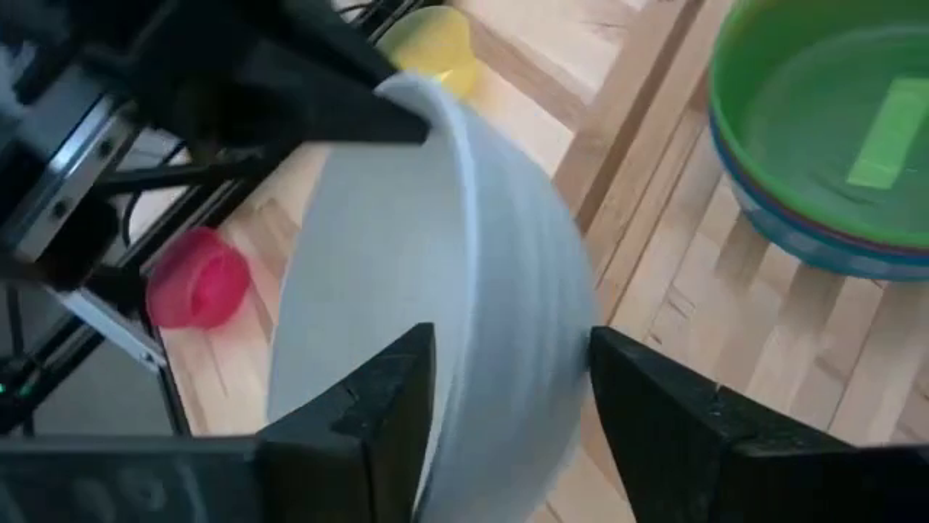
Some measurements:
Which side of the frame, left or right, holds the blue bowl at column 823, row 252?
right
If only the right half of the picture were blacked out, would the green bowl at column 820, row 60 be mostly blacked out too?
yes
